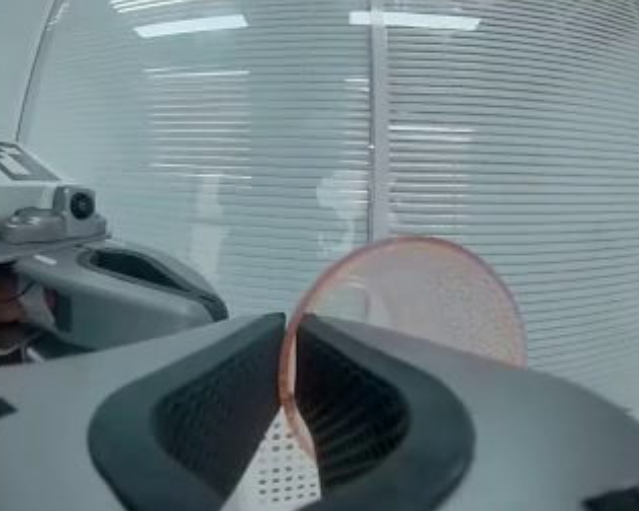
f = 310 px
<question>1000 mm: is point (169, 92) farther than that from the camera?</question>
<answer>Nope.</answer>
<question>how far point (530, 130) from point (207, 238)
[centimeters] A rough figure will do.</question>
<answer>82 cm.</answer>
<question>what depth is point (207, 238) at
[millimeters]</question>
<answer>709 mm.</answer>
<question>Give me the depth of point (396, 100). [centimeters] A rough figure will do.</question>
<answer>63 cm.</answer>
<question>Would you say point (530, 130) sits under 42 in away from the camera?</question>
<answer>Yep.</answer>
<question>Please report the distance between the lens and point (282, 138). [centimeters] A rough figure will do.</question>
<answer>66 cm.</answer>
